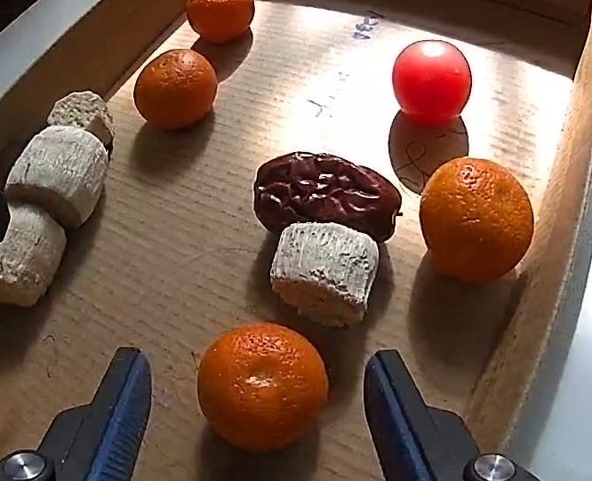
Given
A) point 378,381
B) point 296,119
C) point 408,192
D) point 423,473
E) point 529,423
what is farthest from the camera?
point 296,119

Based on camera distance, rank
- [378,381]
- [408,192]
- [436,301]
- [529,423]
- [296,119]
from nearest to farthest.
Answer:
[378,381] → [529,423] → [436,301] → [408,192] → [296,119]

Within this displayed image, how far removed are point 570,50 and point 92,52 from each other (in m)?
0.214

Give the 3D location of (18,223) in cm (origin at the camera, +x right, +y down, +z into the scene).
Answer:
(-9.5, -0.5, 17.1)

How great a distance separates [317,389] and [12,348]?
0.373ft

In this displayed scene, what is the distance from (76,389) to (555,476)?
0.149 metres

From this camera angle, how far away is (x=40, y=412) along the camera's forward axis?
0.160 meters

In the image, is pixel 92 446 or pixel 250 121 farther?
pixel 250 121

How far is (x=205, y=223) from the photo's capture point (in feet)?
0.617

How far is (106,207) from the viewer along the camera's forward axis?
0.656ft

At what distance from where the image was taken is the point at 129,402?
0.098 m

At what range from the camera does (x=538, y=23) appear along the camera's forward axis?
217 mm

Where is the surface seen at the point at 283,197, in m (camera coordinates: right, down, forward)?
(-0.004, -0.013, 0.160)

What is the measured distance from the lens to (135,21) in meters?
0.240

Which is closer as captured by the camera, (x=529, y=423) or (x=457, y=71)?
(x=529, y=423)

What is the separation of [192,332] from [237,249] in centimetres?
3.2

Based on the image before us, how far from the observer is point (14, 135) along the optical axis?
0.671 feet

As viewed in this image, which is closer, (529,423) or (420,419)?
(420,419)

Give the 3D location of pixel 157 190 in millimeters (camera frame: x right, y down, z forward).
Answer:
(-52, -19, 199)

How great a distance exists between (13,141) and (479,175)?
0.181 meters

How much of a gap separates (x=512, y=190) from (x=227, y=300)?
3.66 inches

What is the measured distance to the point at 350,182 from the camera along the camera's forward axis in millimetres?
158

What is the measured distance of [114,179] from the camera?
0.206m
